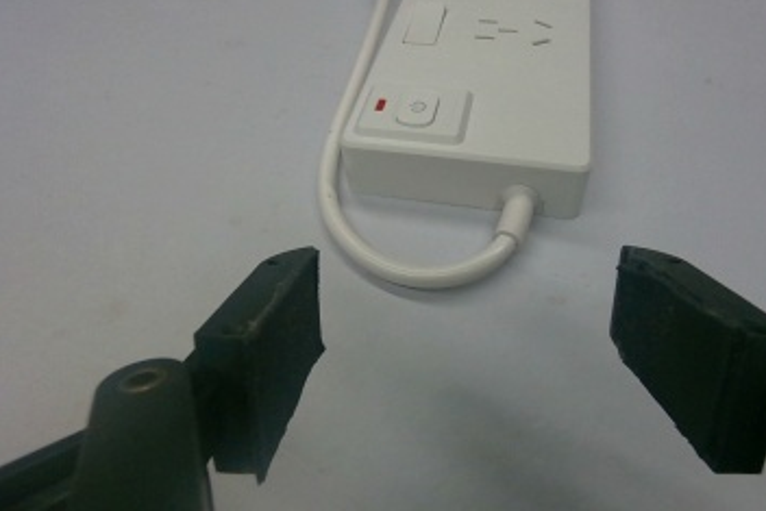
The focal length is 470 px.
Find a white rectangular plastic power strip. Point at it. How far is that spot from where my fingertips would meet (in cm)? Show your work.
Where the fingertips would meet: pixel (460, 277), depth ≈ 11.2 cm
White rectangular plastic power strip: pixel (466, 127), depth ≈ 16.5 cm
Ahead = object depth - fingertip depth = 16.5 - 11.2 = 5.3 cm
Right of the fingertips ≈ 0.6 cm
Down from the fingertips ≈ -4.9 cm
Total distance = sqrt(ahead^2 + right^2 + down^2) = sqrt(5.3^2 + 0.6^2 + (-4.9)^2) = 7.2 cm
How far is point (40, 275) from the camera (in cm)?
16.7
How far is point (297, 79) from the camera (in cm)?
22.9
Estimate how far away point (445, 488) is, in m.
0.122
